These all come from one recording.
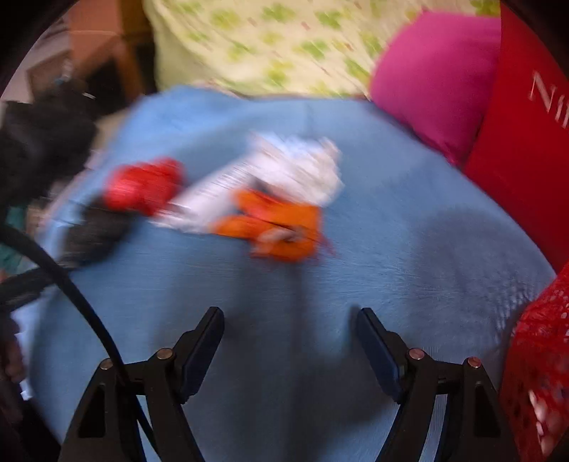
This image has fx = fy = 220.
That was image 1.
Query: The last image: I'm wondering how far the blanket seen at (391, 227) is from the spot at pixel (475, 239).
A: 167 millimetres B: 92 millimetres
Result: B
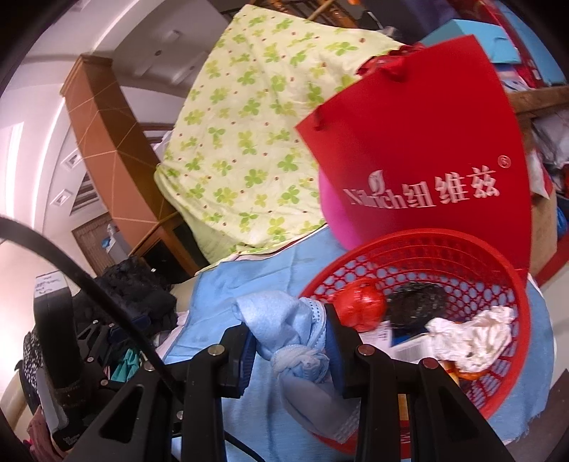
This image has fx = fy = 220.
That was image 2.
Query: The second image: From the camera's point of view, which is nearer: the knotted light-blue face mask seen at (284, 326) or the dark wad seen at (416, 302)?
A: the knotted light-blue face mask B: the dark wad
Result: A
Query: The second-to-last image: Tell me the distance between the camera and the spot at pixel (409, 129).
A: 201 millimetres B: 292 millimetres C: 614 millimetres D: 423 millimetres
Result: B
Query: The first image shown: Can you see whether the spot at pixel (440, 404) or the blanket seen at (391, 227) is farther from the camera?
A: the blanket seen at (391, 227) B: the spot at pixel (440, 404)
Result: A
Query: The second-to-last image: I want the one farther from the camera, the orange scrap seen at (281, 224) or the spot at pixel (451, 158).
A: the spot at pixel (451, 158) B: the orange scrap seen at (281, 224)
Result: A
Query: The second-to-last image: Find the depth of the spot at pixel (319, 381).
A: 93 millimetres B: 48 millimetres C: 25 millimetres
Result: A
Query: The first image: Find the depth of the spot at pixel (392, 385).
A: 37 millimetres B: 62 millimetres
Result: B
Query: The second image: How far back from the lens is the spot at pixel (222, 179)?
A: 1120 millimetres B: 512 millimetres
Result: A
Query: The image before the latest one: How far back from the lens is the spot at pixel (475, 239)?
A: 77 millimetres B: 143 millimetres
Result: B
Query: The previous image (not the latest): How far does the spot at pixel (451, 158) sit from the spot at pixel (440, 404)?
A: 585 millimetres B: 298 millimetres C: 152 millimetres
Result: B
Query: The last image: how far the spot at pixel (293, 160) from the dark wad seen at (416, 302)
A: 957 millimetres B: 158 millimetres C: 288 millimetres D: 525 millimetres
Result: A
